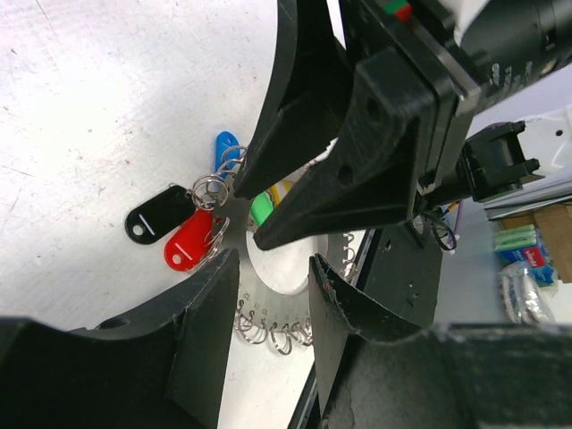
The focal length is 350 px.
Relative to the gripper, the red-headed key at (x=188, y=246) is on the left.
